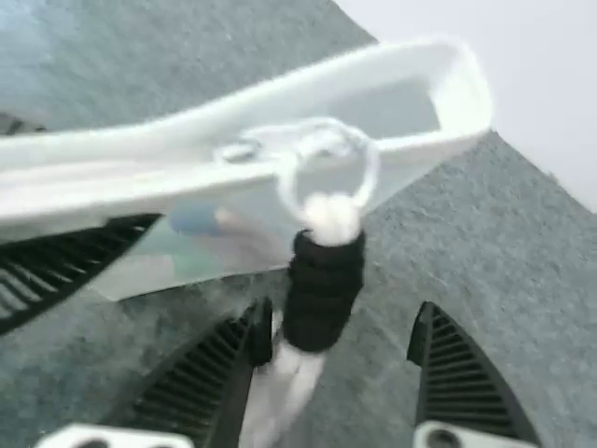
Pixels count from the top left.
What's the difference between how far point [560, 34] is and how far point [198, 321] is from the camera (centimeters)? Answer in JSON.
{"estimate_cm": 9.9}
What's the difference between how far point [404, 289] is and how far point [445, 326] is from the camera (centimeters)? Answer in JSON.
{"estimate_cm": 22.2}
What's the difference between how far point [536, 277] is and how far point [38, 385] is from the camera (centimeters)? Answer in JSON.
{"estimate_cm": 14.1}
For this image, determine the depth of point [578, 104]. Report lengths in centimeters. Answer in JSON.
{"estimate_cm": 40.3}
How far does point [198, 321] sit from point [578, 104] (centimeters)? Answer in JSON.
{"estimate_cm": 39.7}
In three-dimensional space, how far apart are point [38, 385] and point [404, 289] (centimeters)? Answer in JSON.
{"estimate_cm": 25.4}
